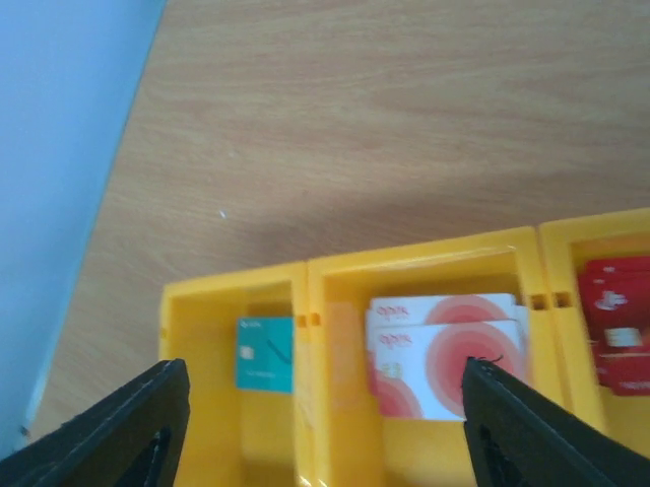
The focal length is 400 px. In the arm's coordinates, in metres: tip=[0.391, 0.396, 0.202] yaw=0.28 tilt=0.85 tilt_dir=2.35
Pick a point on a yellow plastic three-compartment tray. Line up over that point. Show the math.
Yellow plastic three-compartment tray: at (323, 435)
Where the gripper would land: (457, 363)
Gap right in the picture ≈ -0.060 m
Gap up in the picture ≈ -0.035 m
Picture right, in the arm's axes = (cos(yaw), sin(yaw)) = (cos(0.28), sin(0.28)) = (0.961, 0.276)
Picture up, in the arm's axes = (-sin(yaw), cos(yaw)) = (-0.276, 0.961)
Move = gap right · picture right + gap up · picture up = -0.060 · (0.961, 0.276) + (-0.035) · (-0.276, 0.961) = (-0.048, -0.050) m
New position = tip + move = (0.391, 0.396) + (-0.048, -0.050) = (0.343, 0.346) m
Length of the move = √((-0.048)² + (-0.050)²) = 0.069 m
Lined up before the move (within 0.02 m)? 0.069 ≥ 0.02, so no
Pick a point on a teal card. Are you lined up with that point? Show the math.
Teal card: at (265, 339)
Where the gripper would land: (457, 363)
Gap right in the picture ≈ -0.140 m
Gap up in the picture ≈ 0.015 m
Picture right, in the arm's axes = (cos(yaw), sin(yaw)) = (cos(0.28), sin(0.28)) = (0.961, 0.276)
Picture up, in the arm's axes = (-sin(yaw), cos(yaw)) = (-0.276, 0.961)
Move = gap right · picture right + gap up · picture up = -0.140 · (0.961, 0.276) + 0.015 · (-0.276, 0.961) = (-0.139, -0.024) m
New position = tip + move = (0.391, 0.396) + (-0.139, -0.024) = (0.252, 0.372) m
Length of the move = √((-0.139)² + (-0.024)²) = 0.141 m
Lined up (within 0.02 m)? 0.141 ≥ 0.02, so no
